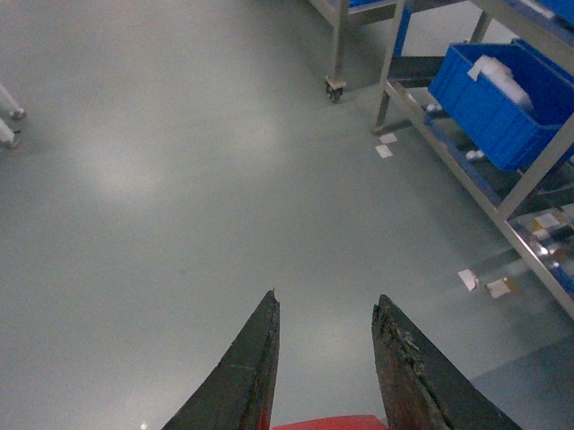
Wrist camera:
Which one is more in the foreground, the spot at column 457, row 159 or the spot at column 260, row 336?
the spot at column 260, row 336

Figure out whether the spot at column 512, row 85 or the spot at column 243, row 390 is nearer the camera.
the spot at column 243, row 390

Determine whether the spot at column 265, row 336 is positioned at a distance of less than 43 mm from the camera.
no

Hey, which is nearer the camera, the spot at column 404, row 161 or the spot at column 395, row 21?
the spot at column 395, row 21

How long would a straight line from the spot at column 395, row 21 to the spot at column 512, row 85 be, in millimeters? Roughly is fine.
409 mm

